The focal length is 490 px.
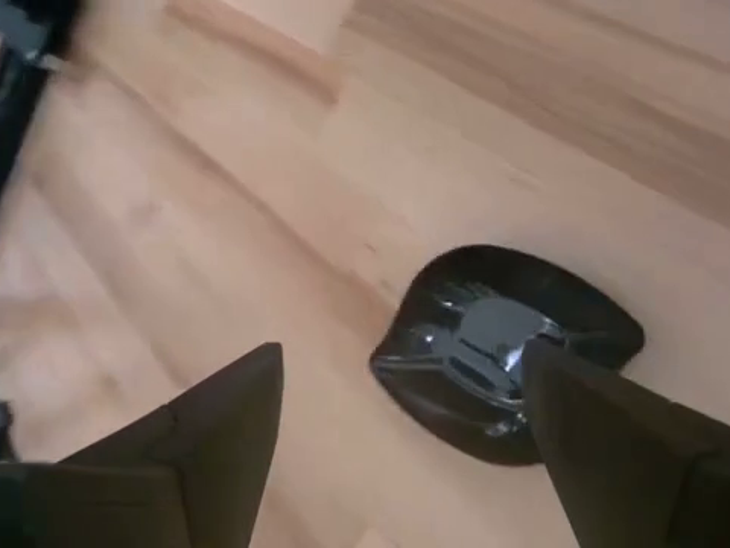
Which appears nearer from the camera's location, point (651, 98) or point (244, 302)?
point (651, 98)

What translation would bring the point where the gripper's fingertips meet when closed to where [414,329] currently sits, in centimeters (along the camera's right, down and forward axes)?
(1.2, 0.5, 10.3)

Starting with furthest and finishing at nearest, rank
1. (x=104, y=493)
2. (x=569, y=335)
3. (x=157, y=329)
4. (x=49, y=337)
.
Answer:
(x=49, y=337) > (x=157, y=329) > (x=569, y=335) > (x=104, y=493)

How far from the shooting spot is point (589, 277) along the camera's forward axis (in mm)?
204

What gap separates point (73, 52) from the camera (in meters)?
0.449

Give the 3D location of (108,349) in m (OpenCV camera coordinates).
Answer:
(-0.199, 0.059, 0.379)

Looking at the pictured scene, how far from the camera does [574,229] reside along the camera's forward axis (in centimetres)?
20.9

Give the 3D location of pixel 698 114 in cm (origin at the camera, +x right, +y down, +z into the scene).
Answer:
(12.8, -6.1, 18.9)

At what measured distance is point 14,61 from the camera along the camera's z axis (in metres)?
0.464

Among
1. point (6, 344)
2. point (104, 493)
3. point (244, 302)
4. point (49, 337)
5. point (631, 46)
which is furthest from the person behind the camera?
point (6, 344)

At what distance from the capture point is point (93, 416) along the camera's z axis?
1.256ft

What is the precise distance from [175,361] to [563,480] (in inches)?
11.72

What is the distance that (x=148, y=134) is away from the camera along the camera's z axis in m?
0.376

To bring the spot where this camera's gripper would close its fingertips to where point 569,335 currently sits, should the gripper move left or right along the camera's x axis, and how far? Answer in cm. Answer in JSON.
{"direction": "right", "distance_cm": 6.6}

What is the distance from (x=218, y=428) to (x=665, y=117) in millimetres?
206

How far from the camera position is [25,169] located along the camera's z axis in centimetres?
47.8

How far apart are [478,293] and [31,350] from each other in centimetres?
43.2

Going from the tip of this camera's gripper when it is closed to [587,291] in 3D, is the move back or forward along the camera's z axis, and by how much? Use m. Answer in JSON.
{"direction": "forward", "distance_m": 0.073}

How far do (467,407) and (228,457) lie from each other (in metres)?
0.134

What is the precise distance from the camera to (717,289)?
0.181 m

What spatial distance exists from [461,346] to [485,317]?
1.5 centimetres

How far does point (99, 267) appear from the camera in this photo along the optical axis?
39.5cm

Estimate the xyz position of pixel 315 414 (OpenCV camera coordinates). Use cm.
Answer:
(-2.7, 7.7, 27.0)

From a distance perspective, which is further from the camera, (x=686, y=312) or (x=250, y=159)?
(x=250, y=159)

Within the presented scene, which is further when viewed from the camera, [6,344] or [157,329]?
[6,344]

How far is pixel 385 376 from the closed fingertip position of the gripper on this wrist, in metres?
0.111

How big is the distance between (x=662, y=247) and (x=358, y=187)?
0.481ft
